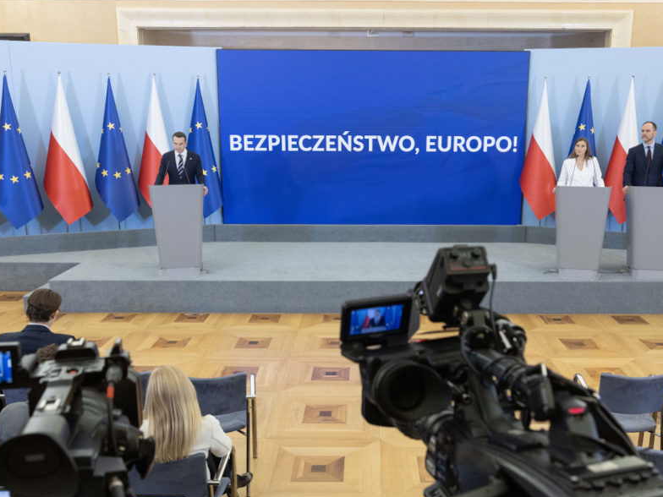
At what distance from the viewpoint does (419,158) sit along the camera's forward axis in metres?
8.02

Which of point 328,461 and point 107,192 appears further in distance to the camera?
point 107,192

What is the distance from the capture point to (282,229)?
8.19 m

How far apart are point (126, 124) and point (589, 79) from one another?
5.39 meters

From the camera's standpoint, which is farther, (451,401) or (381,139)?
(381,139)

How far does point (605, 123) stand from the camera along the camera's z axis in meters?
7.67

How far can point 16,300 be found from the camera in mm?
6734

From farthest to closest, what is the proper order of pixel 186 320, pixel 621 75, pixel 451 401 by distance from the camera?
1. pixel 621 75
2. pixel 186 320
3. pixel 451 401

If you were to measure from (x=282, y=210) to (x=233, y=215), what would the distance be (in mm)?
611

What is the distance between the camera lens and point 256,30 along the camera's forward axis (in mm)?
8883

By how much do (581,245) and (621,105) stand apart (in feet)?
7.93

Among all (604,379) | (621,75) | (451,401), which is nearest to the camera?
(451,401)

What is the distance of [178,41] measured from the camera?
912 centimetres

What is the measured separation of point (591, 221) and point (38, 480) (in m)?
5.84

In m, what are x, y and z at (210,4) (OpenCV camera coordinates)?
(-1.52, -3.09, 8.59)

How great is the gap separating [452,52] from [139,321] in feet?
15.3

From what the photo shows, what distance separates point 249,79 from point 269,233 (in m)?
1.85

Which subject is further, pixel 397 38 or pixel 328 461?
pixel 397 38

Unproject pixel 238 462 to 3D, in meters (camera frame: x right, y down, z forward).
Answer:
(-0.49, 1.13, 3.50)

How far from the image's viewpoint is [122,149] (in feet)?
25.4

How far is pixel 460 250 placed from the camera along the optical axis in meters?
1.63

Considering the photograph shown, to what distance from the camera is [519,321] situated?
6.03 m

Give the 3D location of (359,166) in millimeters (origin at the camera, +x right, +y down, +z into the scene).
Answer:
(350, -999, 8086)
